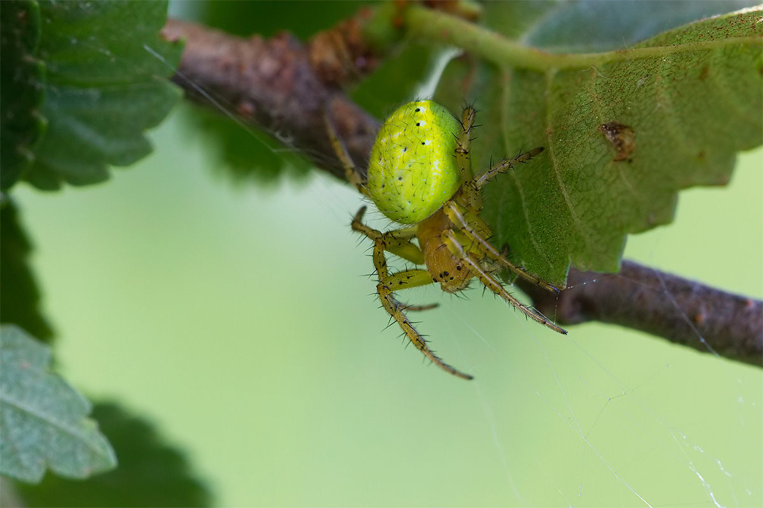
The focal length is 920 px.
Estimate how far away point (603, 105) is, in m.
0.028
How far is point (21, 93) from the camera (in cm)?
3.3
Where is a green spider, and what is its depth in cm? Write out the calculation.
Position in the image: (432, 213)
Edge pixels: (403, 107), (472, 377)
Apparent size = sqrt((472 - 403)**2 + (377 - 107)**2) = 279 px
Physical size ~ 1.0 cm
Distance = focal length * physical size / apparent size = 920 * 1.0 / 279 = 3.3 cm
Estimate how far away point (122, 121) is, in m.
0.036
